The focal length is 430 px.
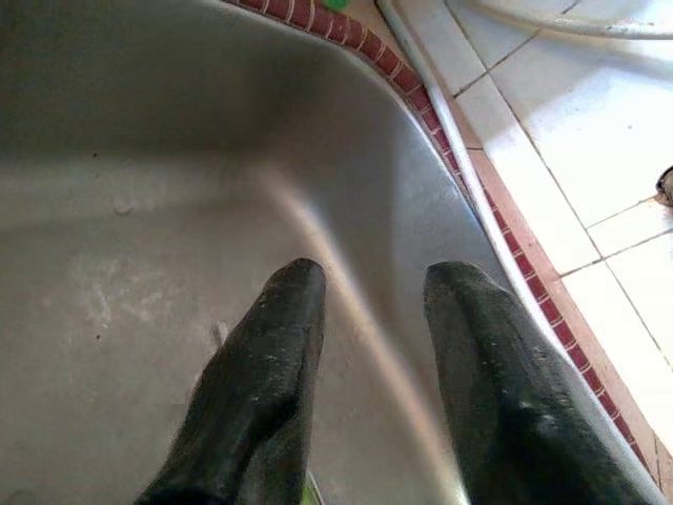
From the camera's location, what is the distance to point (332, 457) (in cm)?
29.4

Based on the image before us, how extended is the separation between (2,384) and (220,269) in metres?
0.136

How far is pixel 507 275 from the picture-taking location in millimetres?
299

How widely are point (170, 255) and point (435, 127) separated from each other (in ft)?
0.695

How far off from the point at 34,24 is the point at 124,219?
0.420 ft

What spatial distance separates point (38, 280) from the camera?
0.748 ft

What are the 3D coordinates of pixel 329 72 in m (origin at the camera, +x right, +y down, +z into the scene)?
(-0.004, -0.119, 0.288)

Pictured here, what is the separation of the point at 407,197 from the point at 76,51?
0.230 metres

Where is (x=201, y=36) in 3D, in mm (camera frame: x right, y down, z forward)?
(-66, -103, 206)

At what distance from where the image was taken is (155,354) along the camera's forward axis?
0.246m

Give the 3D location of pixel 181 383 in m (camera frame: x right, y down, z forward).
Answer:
(-0.090, 0.080, 0.248)

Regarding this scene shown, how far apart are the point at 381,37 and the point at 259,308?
299 millimetres

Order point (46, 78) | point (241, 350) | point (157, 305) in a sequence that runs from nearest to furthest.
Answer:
point (241, 350), point (46, 78), point (157, 305)

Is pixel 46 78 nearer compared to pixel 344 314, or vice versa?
pixel 46 78

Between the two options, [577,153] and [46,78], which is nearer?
[46,78]

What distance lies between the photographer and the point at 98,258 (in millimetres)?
250

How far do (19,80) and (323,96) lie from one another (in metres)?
0.182

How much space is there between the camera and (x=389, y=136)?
0.325 m

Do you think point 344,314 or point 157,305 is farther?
point 344,314

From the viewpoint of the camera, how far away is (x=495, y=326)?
67mm

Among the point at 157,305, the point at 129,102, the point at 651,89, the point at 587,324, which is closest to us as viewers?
the point at 129,102

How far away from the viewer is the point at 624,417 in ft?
1.008

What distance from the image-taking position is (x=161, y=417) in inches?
9.20
